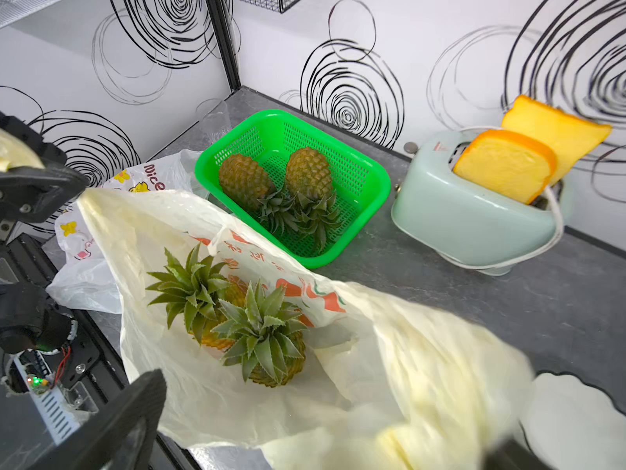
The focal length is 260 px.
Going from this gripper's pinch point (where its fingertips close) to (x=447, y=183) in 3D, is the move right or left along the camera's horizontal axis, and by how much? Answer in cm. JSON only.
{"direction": "right", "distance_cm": 21.6}

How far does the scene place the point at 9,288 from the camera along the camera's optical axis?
0.36 meters

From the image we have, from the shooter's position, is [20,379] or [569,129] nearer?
[569,129]

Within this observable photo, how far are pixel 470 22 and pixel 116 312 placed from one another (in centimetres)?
80.9

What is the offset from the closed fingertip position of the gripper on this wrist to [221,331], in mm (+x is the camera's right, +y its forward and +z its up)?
(-96, 193, -51)

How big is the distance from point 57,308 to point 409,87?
865mm

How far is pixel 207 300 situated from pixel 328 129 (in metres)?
0.58

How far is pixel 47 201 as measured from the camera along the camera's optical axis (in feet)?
0.65

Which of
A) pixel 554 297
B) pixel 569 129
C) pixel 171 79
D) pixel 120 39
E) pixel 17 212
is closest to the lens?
pixel 17 212

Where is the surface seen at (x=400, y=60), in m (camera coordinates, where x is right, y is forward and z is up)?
(0.184, 0.579, 0.347)

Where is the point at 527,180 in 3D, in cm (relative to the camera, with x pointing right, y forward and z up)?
(28.5, 38.1, 6.8)

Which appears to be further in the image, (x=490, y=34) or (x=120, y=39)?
(x=120, y=39)

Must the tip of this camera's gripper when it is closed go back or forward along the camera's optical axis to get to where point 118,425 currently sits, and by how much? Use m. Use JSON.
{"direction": "back", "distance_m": 0.028}

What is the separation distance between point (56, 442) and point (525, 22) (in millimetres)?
970

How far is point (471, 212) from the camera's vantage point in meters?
0.43

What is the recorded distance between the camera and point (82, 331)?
46.5 cm

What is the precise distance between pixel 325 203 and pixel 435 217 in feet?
0.63

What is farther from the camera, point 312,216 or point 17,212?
point 312,216

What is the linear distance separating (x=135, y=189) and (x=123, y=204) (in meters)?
0.41

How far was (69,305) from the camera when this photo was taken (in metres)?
0.44

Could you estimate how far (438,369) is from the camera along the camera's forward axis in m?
0.18

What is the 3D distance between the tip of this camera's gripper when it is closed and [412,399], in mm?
118

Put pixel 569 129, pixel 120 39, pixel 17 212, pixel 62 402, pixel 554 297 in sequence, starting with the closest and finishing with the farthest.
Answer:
pixel 17 212 < pixel 569 129 < pixel 62 402 < pixel 554 297 < pixel 120 39

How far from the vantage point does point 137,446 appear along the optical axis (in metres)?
0.08

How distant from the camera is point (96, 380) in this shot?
433 mm

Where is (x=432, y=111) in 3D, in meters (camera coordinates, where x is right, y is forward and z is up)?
(0.263, 0.612, 0.257)

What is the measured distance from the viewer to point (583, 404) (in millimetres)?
401
